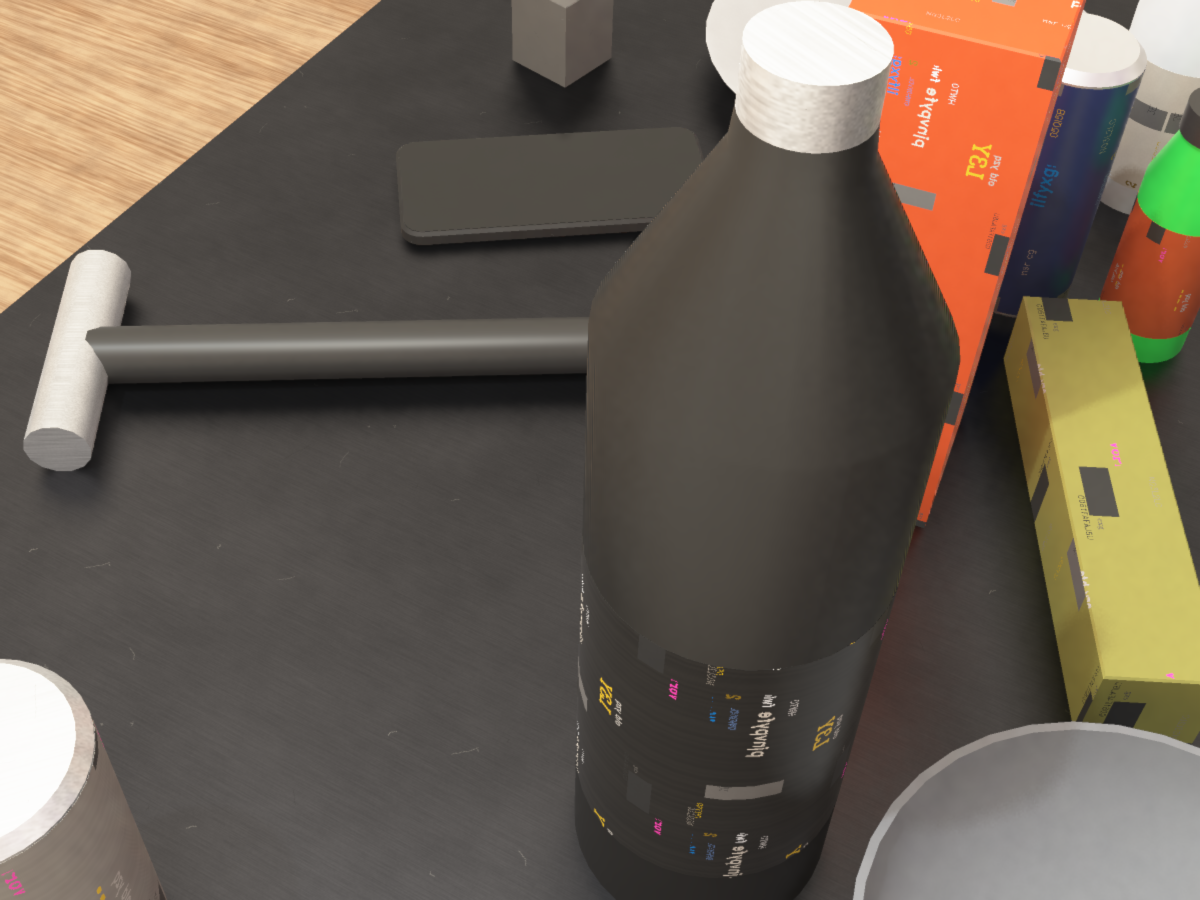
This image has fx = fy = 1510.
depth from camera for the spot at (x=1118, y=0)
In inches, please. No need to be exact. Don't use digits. Thirty-five inches
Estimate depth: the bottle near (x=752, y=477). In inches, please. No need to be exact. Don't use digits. Thirteen inches
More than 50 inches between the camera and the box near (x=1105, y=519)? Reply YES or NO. NO
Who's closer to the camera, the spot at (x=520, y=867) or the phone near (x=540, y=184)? The spot at (x=520, y=867)
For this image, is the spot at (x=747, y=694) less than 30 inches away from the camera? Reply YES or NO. YES
